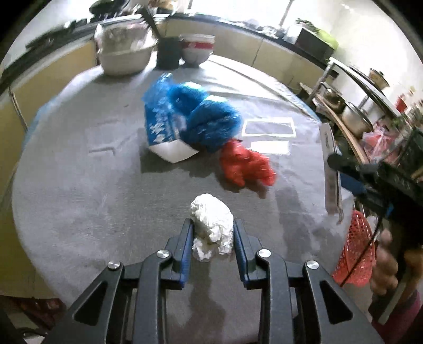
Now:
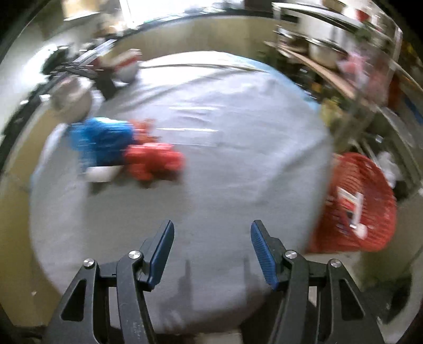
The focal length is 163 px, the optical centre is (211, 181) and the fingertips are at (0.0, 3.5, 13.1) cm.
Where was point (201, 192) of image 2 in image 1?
[281, 212]
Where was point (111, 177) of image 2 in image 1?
[178, 160]
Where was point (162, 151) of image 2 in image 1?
[264, 162]
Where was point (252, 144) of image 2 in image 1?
[312, 182]
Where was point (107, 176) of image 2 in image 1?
[176, 157]
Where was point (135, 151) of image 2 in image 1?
[238, 150]
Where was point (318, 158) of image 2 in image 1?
[347, 209]
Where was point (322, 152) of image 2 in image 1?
[349, 205]
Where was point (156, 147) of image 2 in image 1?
[259, 156]
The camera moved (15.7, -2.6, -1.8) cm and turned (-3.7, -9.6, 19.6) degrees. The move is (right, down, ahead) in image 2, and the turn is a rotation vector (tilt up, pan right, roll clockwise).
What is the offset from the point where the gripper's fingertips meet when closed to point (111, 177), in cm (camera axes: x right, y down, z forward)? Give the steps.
Same point in image 1: (178, 160)
Lens distortion: too large to triangulate
Depth by eye ≈ 24.8 cm
Right of the camera ≈ -17.6 cm
Down from the camera ≈ -0.6 cm
Offset = (right, down, depth) - fingertips = (-17.6, -0.6, 24.8) - (0.0, 3.5, 13.1) = (-17.6, -4.1, 11.7) cm
Between the fingers? no
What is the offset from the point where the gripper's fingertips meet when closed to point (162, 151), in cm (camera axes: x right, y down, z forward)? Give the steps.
Same point in image 1: (264, 162)
Lens distortion: small
Corrected for the turn = (264, 162) rotated by (3.7, 9.6, -19.6) degrees = (284, 127)
Disparity in x = 284 - 162 = 122 px
Pixels from centre = 284 - 211 = 73 px
Depth = (focal length · move right - pixels from centre · move ahead) / disparity = (163 · 15.7 - 73 · (-1.8)) / 122 = (2559.1 - (-131.4)) / 122 = 2690.5 / 122 = 22.1 cm
Right of the camera ≈ -6.9 cm
Down from the camera ≈ -4.2 cm
Offset = (right, down, depth) - fingertips = (-6.9, -4.2, 22.1) - (0.0, 3.5, 13.1) = (-6.9, -7.7, 9.0) cm
Between the fingers? no
